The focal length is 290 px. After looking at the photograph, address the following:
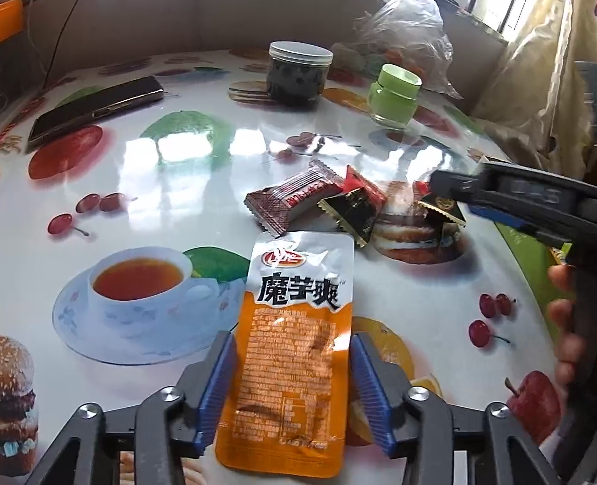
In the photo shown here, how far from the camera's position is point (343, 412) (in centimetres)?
9.9

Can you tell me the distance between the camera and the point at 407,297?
0.16 m

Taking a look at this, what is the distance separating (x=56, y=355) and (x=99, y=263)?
0.06 meters

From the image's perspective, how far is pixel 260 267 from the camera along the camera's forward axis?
138 millimetres

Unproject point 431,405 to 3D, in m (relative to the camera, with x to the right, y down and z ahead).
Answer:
(0.039, 0.046, 0.066)

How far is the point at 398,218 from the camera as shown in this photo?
7.82 inches

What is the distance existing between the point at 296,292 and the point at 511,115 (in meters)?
0.83

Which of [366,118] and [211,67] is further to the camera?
[211,67]

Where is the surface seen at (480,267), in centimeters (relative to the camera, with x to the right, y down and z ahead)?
(13.9, 1.7, 18.6)

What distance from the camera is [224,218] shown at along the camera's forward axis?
169 mm

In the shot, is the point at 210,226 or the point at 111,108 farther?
the point at 111,108

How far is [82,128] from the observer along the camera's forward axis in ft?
0.69

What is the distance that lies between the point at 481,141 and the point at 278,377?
44.2 centimetres

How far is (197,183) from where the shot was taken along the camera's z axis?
18.4 cm

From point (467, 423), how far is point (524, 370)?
13.5 centimetres

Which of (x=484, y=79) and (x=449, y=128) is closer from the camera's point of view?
(x=449, y=128)

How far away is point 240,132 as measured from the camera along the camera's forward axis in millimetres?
232
